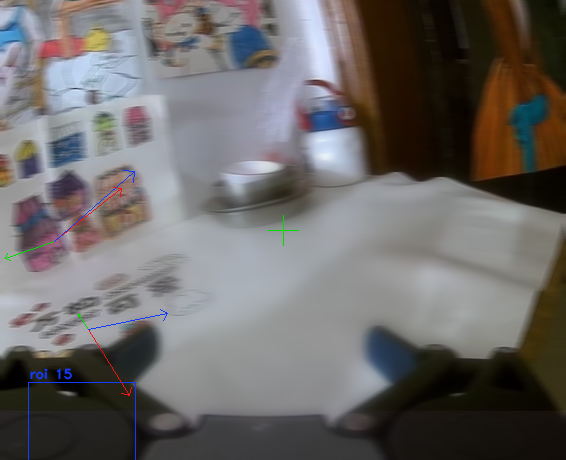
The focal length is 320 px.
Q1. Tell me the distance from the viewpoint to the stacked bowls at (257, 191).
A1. About 42.1 cm.

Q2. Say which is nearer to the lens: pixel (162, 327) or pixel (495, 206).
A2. pixel (162, 327)

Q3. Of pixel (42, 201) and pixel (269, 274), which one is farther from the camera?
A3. I think pixel (42, 201).

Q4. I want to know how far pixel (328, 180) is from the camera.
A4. About 55.5 cm from the camera.

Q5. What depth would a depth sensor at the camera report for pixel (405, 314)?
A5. Close to 20.9 cm.

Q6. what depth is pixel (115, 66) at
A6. Close to 40.5 cm.

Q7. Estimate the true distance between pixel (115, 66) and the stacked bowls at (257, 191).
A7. Roughly 30.4 cm.

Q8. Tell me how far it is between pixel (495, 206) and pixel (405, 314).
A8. About 25.6 cm apart.

